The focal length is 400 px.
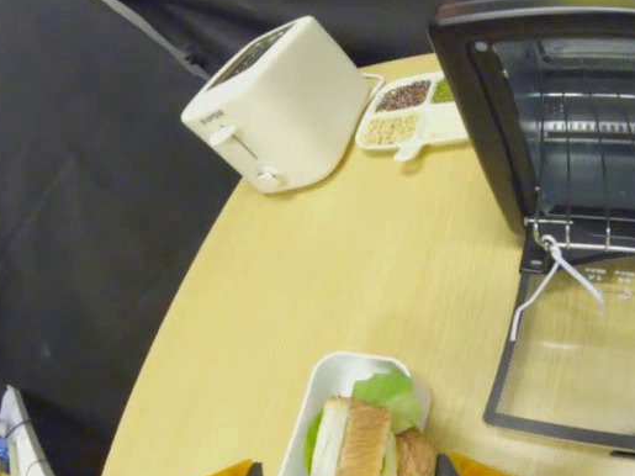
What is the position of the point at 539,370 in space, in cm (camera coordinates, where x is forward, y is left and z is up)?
(20.2, -13.6, -8.8)

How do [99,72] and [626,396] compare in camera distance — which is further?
[99,72]

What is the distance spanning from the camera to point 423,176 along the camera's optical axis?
37.9 cm

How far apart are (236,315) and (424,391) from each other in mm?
223

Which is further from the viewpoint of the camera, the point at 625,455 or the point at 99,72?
the point at 99,72

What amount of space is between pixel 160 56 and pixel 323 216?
64.0cm

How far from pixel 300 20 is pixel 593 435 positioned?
1.805 feet

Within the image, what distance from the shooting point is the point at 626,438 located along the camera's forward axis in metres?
0.137

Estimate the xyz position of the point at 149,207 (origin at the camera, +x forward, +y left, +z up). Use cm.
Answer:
(80.5, 36.1, 8.7)

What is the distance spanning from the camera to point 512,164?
0.210 metres

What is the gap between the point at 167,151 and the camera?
2.620 feet

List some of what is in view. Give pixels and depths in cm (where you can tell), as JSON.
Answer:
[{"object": "white cord", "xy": [562, 264]}, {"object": "small white dish", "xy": [337, 374], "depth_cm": 25.1}, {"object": "white pop-up toaster", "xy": [281, 102], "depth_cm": 36.6}]

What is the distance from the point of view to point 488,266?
27.7cm

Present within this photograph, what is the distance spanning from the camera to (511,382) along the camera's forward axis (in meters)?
0.206

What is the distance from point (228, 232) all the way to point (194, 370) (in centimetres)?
22.4

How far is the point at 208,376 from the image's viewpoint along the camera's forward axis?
34.8 centimetres

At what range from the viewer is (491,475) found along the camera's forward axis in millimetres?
99

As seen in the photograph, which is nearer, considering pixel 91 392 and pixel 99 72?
pixel 99 72
